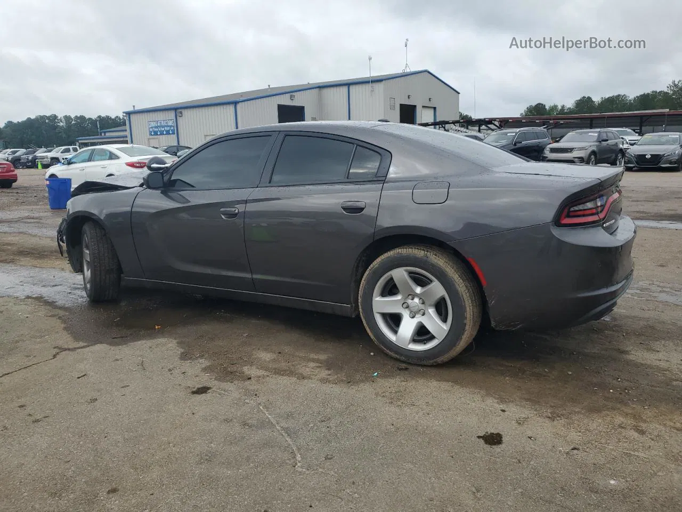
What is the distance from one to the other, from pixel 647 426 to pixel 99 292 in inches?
172

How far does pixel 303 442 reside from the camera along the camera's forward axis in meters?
2.66

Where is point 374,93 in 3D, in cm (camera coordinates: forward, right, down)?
(3631, 217, -1058)

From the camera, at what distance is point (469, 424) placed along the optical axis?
280cm

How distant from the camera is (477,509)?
84.7 inches

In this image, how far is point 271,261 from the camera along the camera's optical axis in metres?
4.00

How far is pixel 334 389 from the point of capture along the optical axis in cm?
325

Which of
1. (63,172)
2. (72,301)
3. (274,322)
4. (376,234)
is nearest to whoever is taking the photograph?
(376,234)

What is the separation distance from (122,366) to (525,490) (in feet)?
8.56

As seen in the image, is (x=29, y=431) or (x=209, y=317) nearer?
(x=29, y=431)

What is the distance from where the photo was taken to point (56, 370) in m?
3.62

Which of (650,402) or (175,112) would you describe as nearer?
(650,402)

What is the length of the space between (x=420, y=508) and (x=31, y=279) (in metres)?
5.63

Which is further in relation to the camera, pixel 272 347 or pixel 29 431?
pixel 272 347

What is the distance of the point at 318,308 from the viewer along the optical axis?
12.9 ft

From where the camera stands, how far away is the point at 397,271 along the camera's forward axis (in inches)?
137

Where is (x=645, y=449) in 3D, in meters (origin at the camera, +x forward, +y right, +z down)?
(2.52, 1.38, 0.88)

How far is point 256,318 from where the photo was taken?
4.62m

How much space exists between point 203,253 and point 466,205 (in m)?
2.12

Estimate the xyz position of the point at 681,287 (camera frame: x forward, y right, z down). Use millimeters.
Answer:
(5207, 3180, 291)

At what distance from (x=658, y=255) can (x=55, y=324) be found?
647 cm

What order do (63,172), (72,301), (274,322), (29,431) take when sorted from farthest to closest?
(63,172) → (72,301) → (274,322) → (29,431)

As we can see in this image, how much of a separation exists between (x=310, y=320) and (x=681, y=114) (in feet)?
131
